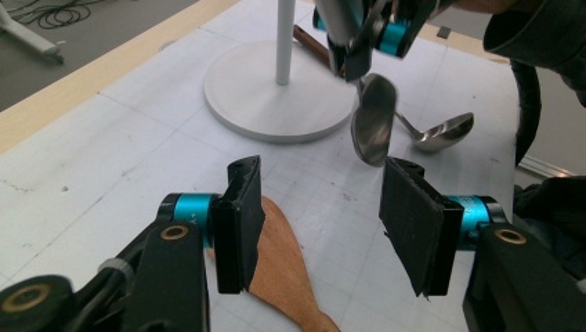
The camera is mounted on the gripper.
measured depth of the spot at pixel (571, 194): 40.6 centimetres.
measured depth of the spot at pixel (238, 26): 50.6 centimetres.
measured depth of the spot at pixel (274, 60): 43.6 centimetres.
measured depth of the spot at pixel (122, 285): 6.3 centimetres.
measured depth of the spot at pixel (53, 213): 28.0 centimetres.
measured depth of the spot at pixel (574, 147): 125.7 centimetres.
